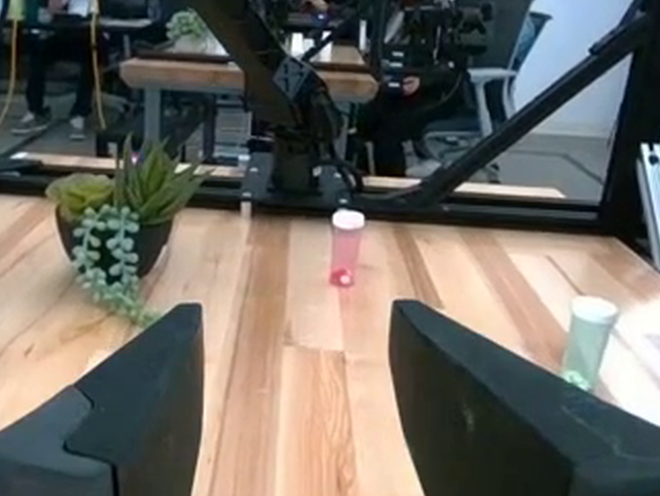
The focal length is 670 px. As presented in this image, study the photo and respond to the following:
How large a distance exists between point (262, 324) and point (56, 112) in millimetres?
3670

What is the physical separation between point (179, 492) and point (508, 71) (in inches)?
105.56

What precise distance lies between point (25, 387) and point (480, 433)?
0.392m

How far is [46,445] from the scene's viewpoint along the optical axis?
6.0cm

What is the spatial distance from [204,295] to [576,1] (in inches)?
150.90

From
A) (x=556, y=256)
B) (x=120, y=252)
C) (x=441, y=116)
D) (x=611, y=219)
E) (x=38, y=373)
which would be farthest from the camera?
(x=441, y=116)

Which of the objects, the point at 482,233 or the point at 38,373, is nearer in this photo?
the point at 38,373

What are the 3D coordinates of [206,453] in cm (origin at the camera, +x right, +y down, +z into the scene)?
(-6.9, 11.4, 36.8)

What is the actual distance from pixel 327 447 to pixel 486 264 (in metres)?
0.343

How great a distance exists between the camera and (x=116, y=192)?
530mm

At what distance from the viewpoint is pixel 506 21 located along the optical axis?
2489 mm

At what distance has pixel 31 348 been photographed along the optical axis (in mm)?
444

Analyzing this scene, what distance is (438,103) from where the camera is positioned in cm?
252.2

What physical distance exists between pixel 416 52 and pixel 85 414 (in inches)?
100.97

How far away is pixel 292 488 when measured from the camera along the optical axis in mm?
354

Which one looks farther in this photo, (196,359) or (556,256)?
(556,256)

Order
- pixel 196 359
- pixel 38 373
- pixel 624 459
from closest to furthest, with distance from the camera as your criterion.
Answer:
pixel 624 459, pixel 196 359, pixel 38 373

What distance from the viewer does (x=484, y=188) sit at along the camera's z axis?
86.3 centimetres

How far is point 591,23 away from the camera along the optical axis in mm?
3847

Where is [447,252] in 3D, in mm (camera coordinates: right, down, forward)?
(116, 3, 700)

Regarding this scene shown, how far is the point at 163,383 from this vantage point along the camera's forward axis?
7.5 centimetres

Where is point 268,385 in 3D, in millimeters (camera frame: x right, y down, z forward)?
(-42, 90, 439)

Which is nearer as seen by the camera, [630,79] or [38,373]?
[38,373]
